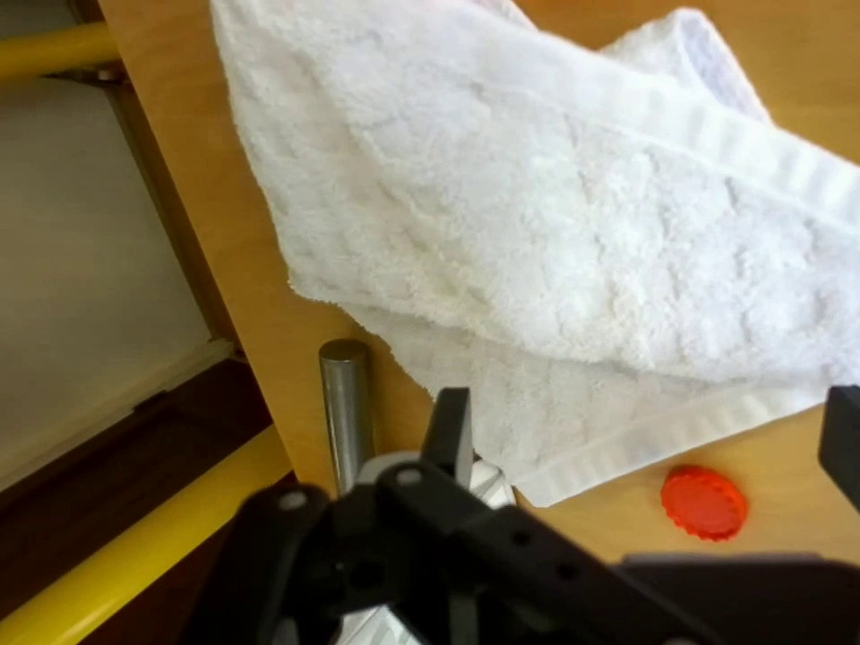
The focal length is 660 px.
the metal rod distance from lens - 31.8 centimeters
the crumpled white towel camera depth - 17.5 centimeters
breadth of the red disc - 3.2 centimeters
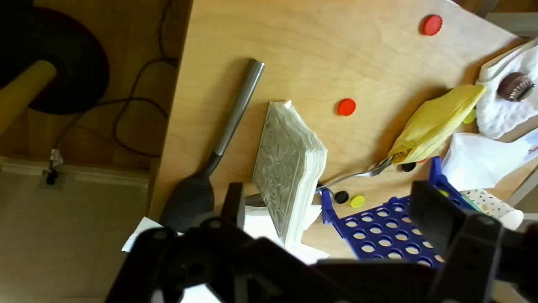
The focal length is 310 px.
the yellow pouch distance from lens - 56.8 centimeters
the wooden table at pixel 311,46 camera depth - 47.1 centimeters
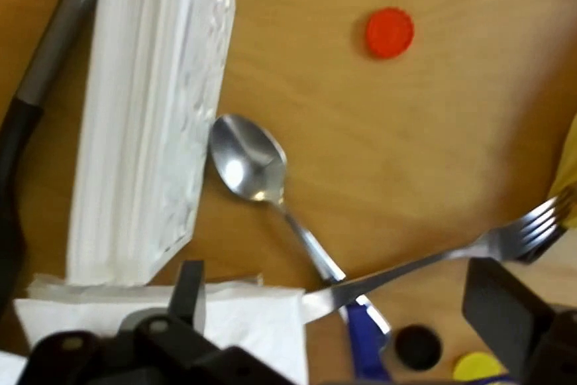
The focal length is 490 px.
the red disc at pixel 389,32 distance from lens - 32.8 centimeters
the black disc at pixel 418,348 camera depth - 33.8 centimeters
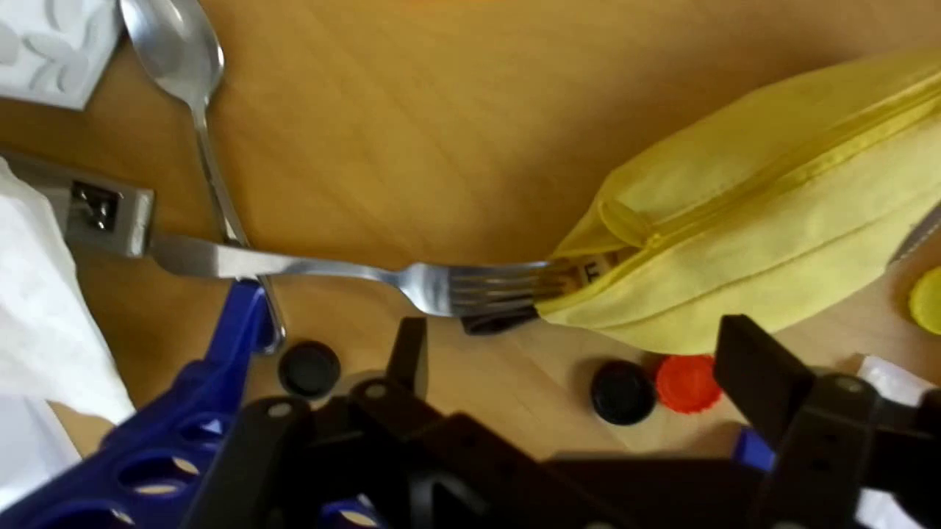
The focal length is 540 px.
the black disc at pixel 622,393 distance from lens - 26.1 centimeters
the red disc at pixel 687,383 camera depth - 25.6 centimeters
